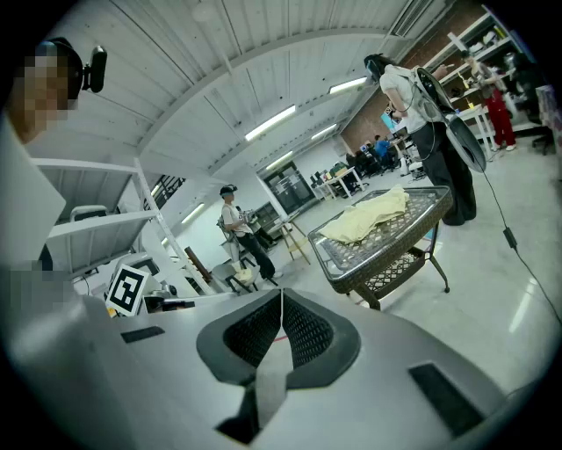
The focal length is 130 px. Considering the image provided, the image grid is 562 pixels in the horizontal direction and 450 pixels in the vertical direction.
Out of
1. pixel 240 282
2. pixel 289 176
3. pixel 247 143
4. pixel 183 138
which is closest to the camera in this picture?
pixel 240 282

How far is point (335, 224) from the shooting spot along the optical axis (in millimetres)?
768

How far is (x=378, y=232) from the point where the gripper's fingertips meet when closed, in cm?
52.8

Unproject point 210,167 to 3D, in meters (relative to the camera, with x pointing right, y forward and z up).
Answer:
(-1.955, 3.258, 1.571)

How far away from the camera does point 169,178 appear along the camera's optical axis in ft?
10.910

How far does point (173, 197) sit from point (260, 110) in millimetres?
3353

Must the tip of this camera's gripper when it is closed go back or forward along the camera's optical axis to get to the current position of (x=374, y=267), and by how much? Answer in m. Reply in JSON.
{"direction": "forward", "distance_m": 0.256}

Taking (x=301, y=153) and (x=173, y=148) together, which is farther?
(x=301, y=153)

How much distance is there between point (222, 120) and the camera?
203.8 centimetres

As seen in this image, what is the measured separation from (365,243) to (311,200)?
4933 mm

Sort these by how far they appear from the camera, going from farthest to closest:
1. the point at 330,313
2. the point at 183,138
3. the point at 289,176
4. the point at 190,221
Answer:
the point at 289,176 → the point at 190,221 → the point at 183,138 → the point at 330,313

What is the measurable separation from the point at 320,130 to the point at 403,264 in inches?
224.86

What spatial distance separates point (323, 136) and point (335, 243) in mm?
5950

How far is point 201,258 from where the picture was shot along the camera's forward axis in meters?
4.275

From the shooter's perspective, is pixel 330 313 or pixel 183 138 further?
pixel 183 138

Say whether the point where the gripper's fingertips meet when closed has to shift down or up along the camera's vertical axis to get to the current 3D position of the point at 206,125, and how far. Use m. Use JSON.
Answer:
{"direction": "up", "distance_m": 1.864}

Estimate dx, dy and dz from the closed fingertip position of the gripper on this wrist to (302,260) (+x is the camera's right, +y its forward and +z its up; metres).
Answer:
(0.354, 2.034, -0.541)

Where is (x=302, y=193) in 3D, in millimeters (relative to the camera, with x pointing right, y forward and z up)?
(836, 5183, 1219)

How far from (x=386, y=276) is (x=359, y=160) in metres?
5.100

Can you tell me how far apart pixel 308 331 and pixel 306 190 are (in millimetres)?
5393

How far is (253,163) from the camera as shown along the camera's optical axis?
4.767 m

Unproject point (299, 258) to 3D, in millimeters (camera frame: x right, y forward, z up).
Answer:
(309, 2291, -603)

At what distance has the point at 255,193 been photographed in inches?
179.42

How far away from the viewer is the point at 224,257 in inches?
169.51

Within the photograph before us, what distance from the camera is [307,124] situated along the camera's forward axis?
159.98 inches

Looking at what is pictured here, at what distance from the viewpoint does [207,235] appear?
14.079 ft

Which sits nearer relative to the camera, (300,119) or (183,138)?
(183,138)
